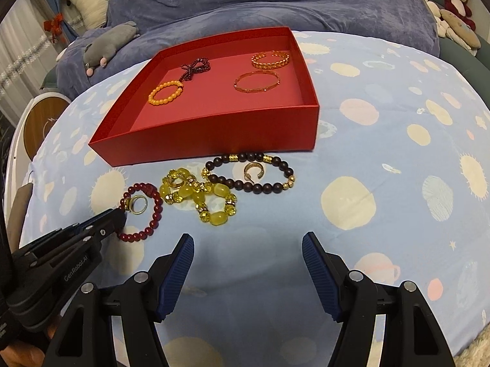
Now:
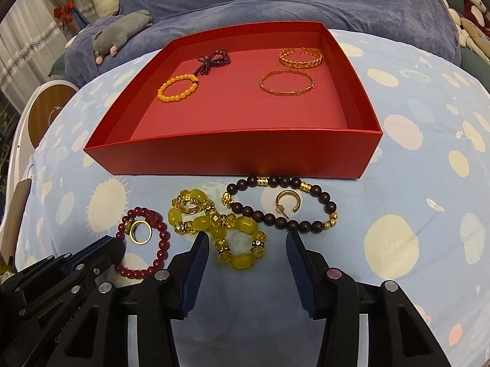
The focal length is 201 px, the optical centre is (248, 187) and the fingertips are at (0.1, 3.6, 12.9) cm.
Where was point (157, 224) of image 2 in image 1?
[152, 193]
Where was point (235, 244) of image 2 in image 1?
[212, 206]
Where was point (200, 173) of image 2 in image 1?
[184, 156]
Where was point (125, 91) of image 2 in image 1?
[120, 98]
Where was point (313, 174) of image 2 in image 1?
[274, 148]
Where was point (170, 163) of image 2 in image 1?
[161, 149]
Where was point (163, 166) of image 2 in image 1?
[155, 152]
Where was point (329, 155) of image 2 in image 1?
[283, 130]
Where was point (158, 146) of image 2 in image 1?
[152, 135]
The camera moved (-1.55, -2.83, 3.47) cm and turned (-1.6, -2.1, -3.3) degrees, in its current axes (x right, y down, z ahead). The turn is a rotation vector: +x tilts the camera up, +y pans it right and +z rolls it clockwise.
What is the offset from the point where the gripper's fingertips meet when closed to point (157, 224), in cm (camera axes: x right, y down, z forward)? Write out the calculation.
In image 1: (152, 193)
Lens distortion: too large to triangulate
Estimated depth ≈ 14.3 cm
Right of the camera ≈ -7.1 cm
Down from the camera ≈ 2.9 cm
From the fingertips = (right, down, depth) - fingertips = (-7.1, 2.9, 14.3) - (0.1, 3.6, 12.9) = (-7.2, -0.7, 1.4) cm
Would the fingertips close on that exact spot? no
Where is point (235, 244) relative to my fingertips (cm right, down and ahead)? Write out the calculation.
In image 1: (212, 206)
Lens distortion: small
Corrected for the turn = (212, 206) rotated by (1.6, 2.1, 3.3) degrees = (219, 198)
Shift in y = 198 - 244 = -46 px
Pixels from centre = 198 - 187 = 11 px
Depth = (focal length * move down - pixels from centre * move ahead) / shift = (201 * (-2.83) - 11 * 3.47) / (-46) = (-568.83 - 38.17) / (-46) = -607 / (-46) = 13.2 cm
Right of the camera = (x - centre x) * depth / focal length = (235 - 248) * 13.2 / 201 = -0.9 cm
Down from the camera = (y - centre y) * depth / focal length = (244 - 187) * 13.2 / 201 = 3.7 cm
From the fingertips = (right, down, depth) - fingertips = (-0.9, 3.7, 13.2) - (0.1, 3.6, 12.9) = (-1.0, 0.1, 0.3) cm
Would the fingertips close on that exact spot? yes
